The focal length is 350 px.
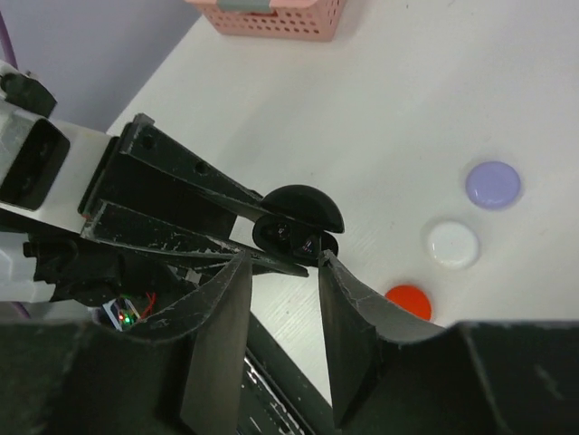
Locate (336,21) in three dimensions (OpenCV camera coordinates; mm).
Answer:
(64, -263, 468)

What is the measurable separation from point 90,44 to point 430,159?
531mm

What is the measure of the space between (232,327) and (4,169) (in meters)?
0.137

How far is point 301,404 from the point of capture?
0.386m

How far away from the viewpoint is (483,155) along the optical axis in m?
0.375

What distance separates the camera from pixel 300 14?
1.420 ft

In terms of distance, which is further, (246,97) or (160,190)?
(246,97)

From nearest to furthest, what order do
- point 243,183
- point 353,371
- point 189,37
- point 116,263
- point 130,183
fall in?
1. point 353,371
2. point 130,183
3. point 116,263
4. point 243,183
5. point 189,37

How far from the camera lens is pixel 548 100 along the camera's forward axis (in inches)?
14.34

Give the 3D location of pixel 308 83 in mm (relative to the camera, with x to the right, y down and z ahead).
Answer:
(25, -181, 474)

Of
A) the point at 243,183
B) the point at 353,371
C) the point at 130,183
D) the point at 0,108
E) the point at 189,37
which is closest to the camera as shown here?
the point at 353,371

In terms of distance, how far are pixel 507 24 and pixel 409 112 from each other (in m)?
0.145

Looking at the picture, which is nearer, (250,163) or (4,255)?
(4,255)

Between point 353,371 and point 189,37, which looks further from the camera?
point 189,37

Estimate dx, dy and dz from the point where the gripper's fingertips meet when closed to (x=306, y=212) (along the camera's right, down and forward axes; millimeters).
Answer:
(10, -20, 31)

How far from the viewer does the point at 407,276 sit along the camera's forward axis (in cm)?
37.5

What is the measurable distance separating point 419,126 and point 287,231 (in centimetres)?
28.5

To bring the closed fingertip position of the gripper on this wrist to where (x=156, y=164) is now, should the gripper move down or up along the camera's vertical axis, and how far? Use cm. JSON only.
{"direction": "up", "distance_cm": 4.7}

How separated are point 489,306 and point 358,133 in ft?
0.779

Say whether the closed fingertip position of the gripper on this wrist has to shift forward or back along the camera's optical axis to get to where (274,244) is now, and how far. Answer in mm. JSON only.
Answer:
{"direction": "forward", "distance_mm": 46}

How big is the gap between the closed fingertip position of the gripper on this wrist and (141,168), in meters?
0.108

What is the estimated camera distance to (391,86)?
1.411ft

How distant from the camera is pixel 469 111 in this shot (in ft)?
1.281

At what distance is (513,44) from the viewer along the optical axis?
390 mm

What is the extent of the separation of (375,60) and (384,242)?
9.19 inches

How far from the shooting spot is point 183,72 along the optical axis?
56.3 centimetres

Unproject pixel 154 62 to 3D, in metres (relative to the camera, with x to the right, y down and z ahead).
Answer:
(-0.242, -0.280, 0.627)
